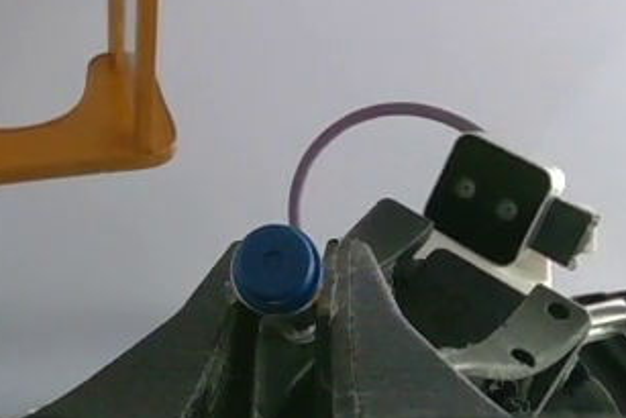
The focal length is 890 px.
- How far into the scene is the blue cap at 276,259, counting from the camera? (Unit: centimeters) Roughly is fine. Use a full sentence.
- The blue cap at 276,259 lies at roughly 12 centimeters from the camera.
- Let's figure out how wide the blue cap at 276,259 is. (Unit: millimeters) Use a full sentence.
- To fit around the blue cap at 276,259, the fingers should spread 12 millimeters.
